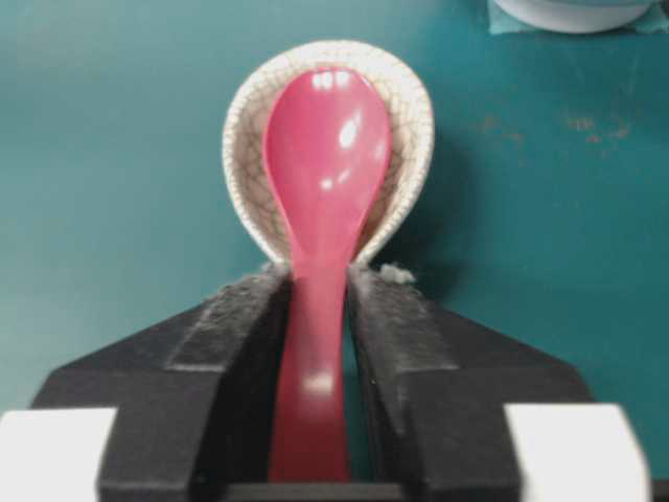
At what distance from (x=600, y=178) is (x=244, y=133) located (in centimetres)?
11.3

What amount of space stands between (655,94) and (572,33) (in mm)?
40

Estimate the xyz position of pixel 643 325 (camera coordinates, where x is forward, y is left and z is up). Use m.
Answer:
(0.186, -0.086, -0.018)

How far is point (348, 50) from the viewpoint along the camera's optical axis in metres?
0.216

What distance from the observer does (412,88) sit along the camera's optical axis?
20.5 centimetres

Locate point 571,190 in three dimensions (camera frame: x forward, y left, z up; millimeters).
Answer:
(214, -76, 22)

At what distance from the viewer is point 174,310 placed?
0.200m

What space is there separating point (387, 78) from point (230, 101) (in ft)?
0.213

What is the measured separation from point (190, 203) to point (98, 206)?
0.031m

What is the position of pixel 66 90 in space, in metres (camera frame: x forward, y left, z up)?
(0.257, 0.100, 0.065)

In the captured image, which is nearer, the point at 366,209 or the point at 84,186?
the point at 366,209

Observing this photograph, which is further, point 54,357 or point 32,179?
point 32,179

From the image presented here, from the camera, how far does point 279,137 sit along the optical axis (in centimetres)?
20.6

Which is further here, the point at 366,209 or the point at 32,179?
the point at 32,179

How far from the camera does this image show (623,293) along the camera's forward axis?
19.2 cm

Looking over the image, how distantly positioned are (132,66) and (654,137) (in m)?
0.190

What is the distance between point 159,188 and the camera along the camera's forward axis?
0.742ft

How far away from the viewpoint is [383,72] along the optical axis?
0.694 ft

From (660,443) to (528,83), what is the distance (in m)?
0.131

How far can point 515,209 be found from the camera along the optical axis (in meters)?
0.211

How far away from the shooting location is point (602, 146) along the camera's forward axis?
0.222m
